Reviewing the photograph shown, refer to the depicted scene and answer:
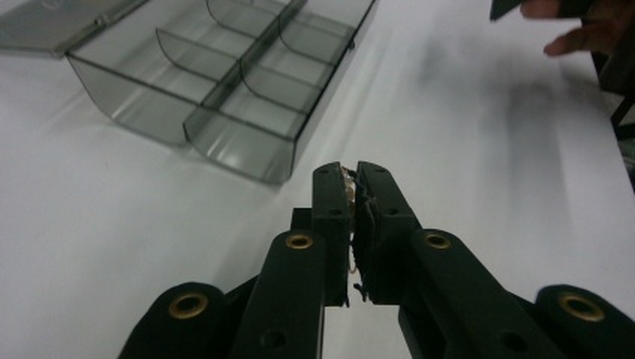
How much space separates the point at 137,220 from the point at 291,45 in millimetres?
166

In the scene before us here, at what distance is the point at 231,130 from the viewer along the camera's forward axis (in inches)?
6.06

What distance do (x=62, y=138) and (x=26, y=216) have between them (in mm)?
49

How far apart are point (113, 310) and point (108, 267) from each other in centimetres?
2.0

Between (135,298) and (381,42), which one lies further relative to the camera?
(381,42)

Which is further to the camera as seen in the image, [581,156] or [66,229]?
[581,156]

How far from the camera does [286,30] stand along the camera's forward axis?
25.6cm

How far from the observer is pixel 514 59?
0.974 ft

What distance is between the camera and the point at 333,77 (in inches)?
6.94

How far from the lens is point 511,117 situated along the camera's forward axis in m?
0.251

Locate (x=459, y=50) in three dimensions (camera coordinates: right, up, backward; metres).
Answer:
(0.127, 0.116, -0.290)

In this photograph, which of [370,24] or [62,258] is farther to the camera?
[370,24]

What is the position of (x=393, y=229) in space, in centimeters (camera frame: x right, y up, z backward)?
(1.7, -1.1, -7.4)

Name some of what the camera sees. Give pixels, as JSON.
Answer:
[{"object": "clear compartment box", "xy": [225, 83]}]

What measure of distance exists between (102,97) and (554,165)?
0.291 meters

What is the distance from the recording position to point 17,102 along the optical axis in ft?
0.623

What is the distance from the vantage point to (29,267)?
0.143 meters

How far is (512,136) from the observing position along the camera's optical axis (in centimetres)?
23.9
